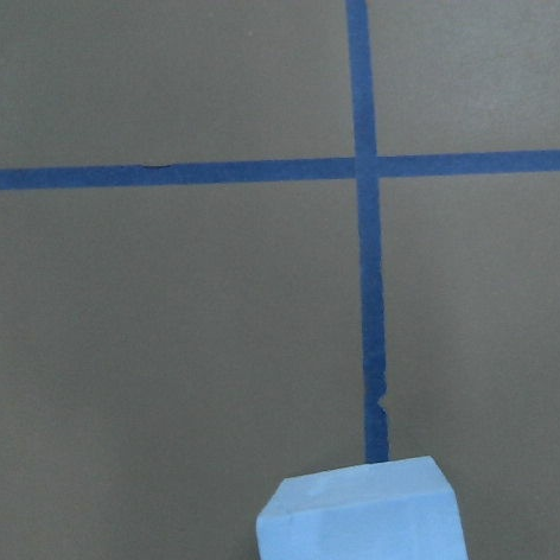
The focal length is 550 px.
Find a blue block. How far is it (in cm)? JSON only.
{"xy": [382, 515], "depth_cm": 16.1}
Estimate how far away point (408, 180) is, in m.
0.241
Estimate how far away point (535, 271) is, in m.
0.233
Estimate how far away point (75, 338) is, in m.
0.235
